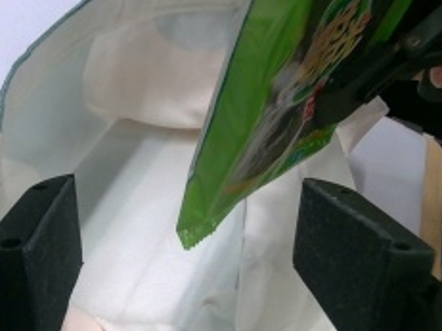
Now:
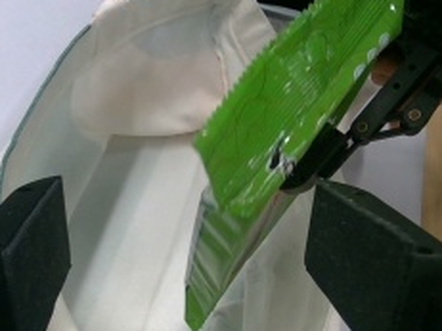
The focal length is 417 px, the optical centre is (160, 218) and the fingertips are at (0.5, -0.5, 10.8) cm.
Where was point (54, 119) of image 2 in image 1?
[60, 73]
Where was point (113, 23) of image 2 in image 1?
out of view
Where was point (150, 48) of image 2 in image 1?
[170, 34]
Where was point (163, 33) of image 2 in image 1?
[185, 22]
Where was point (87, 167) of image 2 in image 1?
[87, 139]
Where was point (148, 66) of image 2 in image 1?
[166, 52]
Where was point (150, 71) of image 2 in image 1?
[167, 58]
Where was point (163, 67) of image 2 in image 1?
[180, 58]
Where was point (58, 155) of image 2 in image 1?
[58, 114]
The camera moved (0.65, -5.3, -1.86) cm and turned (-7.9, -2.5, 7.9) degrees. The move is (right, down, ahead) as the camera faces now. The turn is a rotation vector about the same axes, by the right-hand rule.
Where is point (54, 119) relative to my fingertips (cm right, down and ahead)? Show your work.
Same point in image 1: (60, 73)
Lens distortion: small
With the camera's turn undone = (60, 73) rotated by (7.9, 2.5, -7.9) degrees = (50, 22)
Parallax in y = 22 - 119 = -97 px
Pixels from centre = 22 - 218 = -196 px
Depth = (focal length * move down - pixels from centre * move ahead) / parallax = (417 * (-5.3) - (-196) * (-1.86)) / (-97) = (-2210.1 - 364.56) / (-97) = -2574.66 / (-97) = 26.5 cm
Right of the camera = (x - centre x) * depth / focal length = (54 - 160) * 26.5 / 417 = -6.7 cm
Down from the camera = (y - centre y) * depth / focal length = (119 - 218) * 26.5 / 417 = -6.3 cm
Offset = (right, down, depth) - fingertips = (-6.7, -6.3, 26.5) - (0.5, -0.5, 10.8) = (-7.2, -5.8, 15.7) cm
Would closing now pinch that exact spot? no
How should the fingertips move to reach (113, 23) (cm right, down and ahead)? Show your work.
Same point in image 1: out of view, so can't triangulate
Estimated depth ~ 25.7 cm
Right of the camera = (x - centre x) * depth / focal length = (113 - 160) * 25.7 / 417 = -2.9 cm
Down from the camera = (y - centre y) * depth / focal length = (23 - 218) * 25.7 / 417 = -12.0 cm
Offset = (right, down, depth) - fingertips = (-2.9, -12.0, 25.7) - (0.5, -0.5, 10.8) = (-3.4, -11.5, 14.9) cm
Would closing now pinch that exact spot? no
